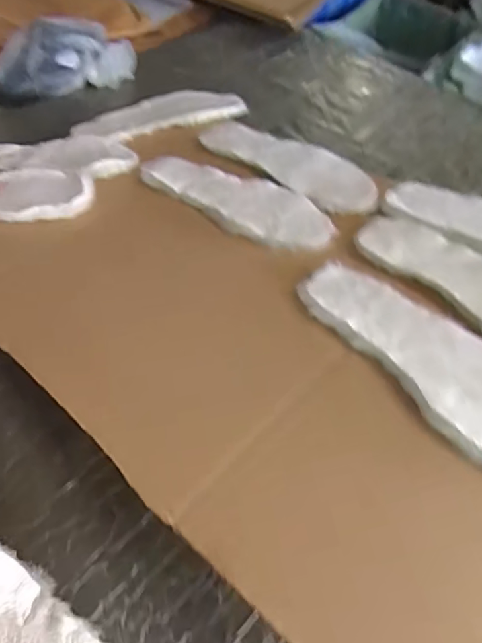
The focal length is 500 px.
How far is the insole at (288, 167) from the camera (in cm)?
68.4
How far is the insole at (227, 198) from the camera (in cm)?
64.7
